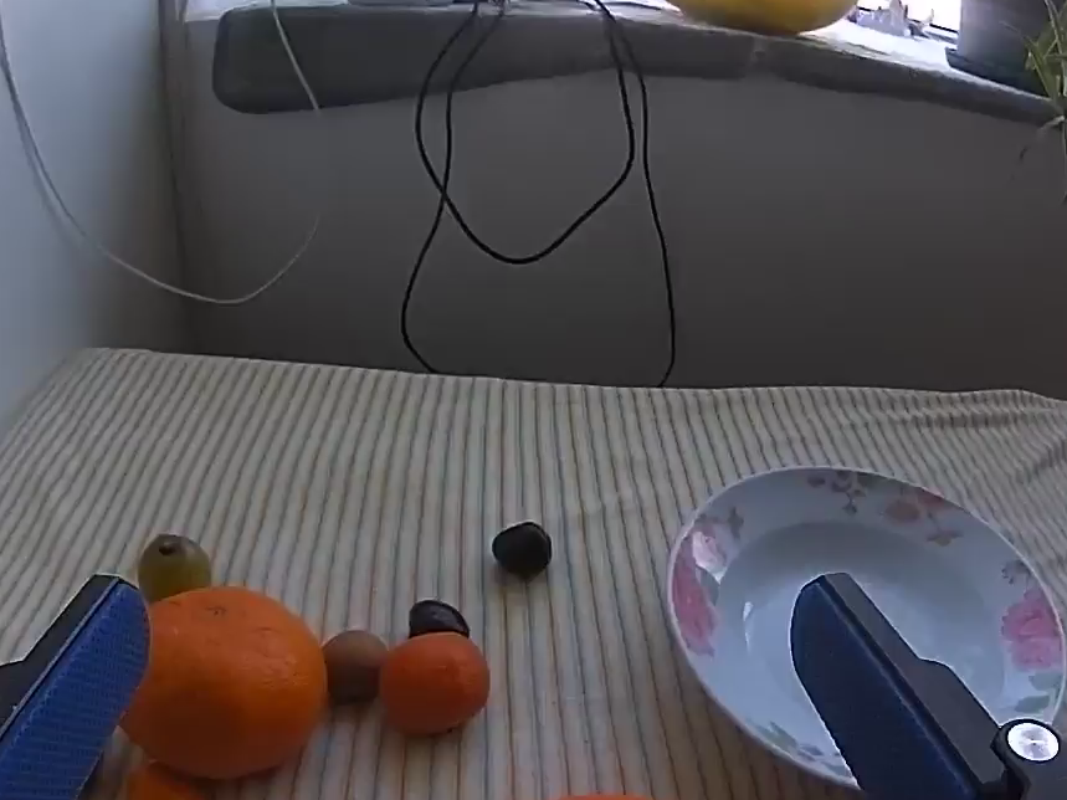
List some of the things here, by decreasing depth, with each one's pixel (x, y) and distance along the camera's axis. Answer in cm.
- small black ball: [524, 549], 31.4 cm
- green olive: [169, 565], 28.6 cm
- small black ball: [425, 616], 27.8 cm
- white floral plate: [959, 594], 27.4 cm
- brown nut: [353, 659], 26.1 cm
- orange oval fruit: [430, 683], 23.8 cm
- orange oval fruit: [234, 683], 20.8 cm

